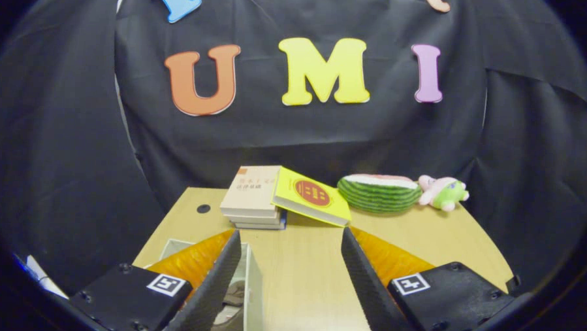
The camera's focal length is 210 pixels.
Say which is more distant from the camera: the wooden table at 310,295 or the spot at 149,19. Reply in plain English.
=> It's the spot at 149,19.
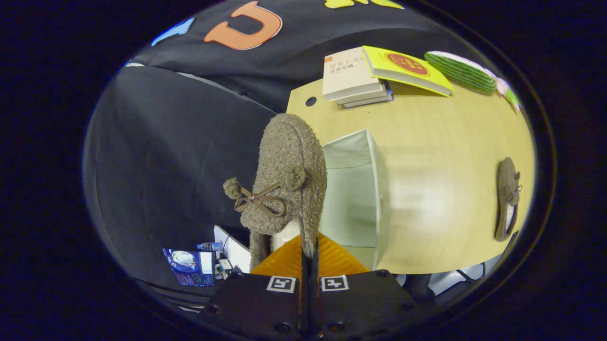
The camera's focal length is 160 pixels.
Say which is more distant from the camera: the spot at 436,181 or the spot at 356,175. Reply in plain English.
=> It's the spot at 356,175.
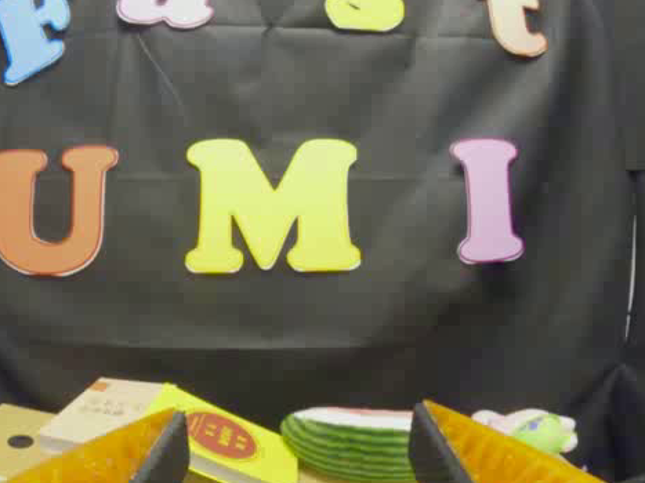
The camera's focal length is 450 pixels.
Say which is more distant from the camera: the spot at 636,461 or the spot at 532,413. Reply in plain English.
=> It's the spot at 636,461.
